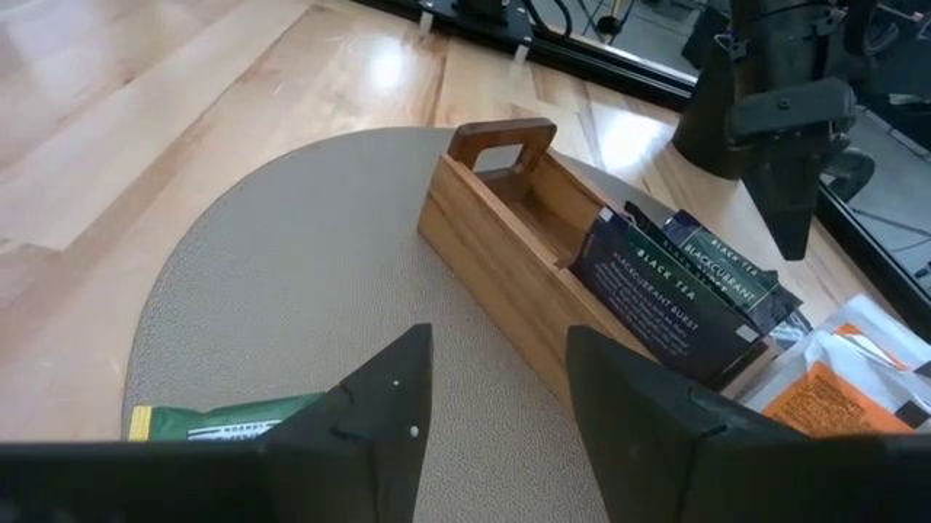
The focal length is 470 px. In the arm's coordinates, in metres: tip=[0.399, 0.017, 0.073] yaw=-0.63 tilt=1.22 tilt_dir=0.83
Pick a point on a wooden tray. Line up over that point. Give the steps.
Wooden tray: pixel (512, 249)
Spot straight below the gripper: (418, 492)
Offset right in the picture ~ 0.024 m
Offset up in the picture ~ 0.091 m
Picture right, in the arm's axes = (cos(yaw), sin(yaw)) = (cos(-0.63), sin(-0.63)) = (0.808, -0.589)
Picture up, in the arm's axes = (-sin(yaw), cos(yaw)) = (0.589, 0.808)
Move = offset right * picture right + offset up * picture up = 0.024 * (0.808, -0.589) + 0.091 * (0.589, 0.808) = (0.073, 0.059) m
Goal = tip + move = (0.399, 0.017) + (0.073, 0.059) = (0.472, 0.076) m
Distance to move = sqrt(0.073**2 + 0.059**2) = 0.094 m
Lined up before the move (within 0.02 m)? 0.094 >= 0.02, so no
